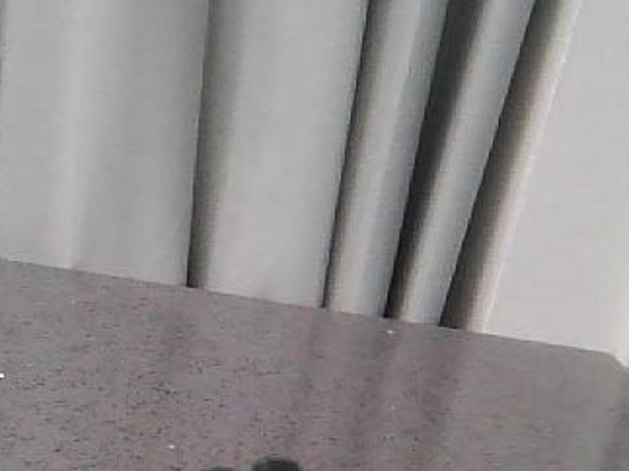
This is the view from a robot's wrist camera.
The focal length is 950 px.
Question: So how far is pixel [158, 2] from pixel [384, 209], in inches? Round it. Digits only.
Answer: 9

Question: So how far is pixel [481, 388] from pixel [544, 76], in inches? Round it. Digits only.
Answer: 9

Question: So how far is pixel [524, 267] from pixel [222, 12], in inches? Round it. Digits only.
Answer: 12

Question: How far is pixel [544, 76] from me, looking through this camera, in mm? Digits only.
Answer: 730

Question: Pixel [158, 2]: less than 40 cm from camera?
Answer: no

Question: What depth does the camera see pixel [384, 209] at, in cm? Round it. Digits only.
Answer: 74

